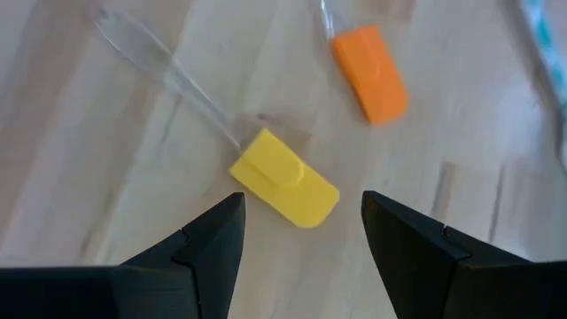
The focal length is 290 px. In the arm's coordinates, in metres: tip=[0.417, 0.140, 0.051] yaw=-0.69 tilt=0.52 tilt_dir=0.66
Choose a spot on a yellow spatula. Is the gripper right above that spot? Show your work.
Yellow spatula: pixel (285, 190)
Going straight down, the gripper lands at: (290, 204)
Gap right in the picture ≈ -0.002 m
Gap up in the picture ≈ 0.007 m
Picture right, in the arm's axes = (cos(yaw), sin(yaw)) = (cos(-0.69), sin(-0.69)) = (0.771, -0.637)
Picture up, in the arm's axes = (-sin(yaw), cos(yaw)) = (0.637, 0.771)
Move = gap right * picture right + gap up * picture up = -0.002 * (0.771, -0.637) + 0.007 * (0.637, 0.771) = (0.003, 0.007) m
New position = tip + move = (0.417, 0.140) + (0.003, 0.007) = (0.420, 0.147) m
Length of the move = sqrt(0.003^2 + 0.007^2) = 0.008 m
Lined up (within 0.02 m)? 0.008 < 0.02, so yes
